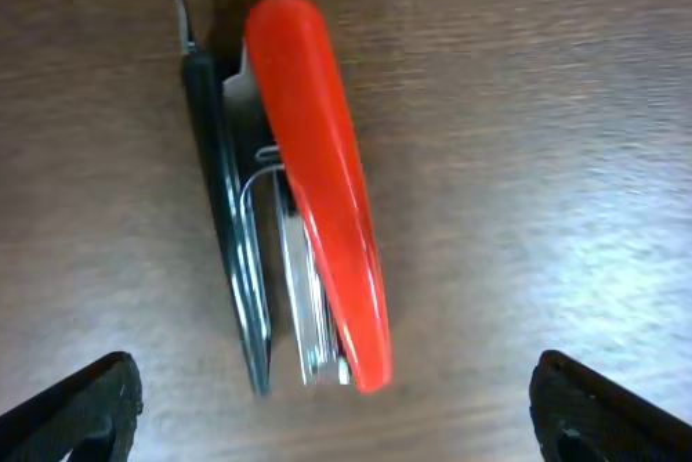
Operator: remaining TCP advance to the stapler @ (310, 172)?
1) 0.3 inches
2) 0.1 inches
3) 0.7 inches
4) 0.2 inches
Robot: 3
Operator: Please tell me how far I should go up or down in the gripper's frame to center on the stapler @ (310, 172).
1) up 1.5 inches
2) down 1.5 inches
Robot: 1
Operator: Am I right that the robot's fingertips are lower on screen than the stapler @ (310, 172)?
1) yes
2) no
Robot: 1
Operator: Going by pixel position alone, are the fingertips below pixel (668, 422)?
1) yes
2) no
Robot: 2
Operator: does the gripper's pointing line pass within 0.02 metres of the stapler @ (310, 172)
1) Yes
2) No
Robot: 2
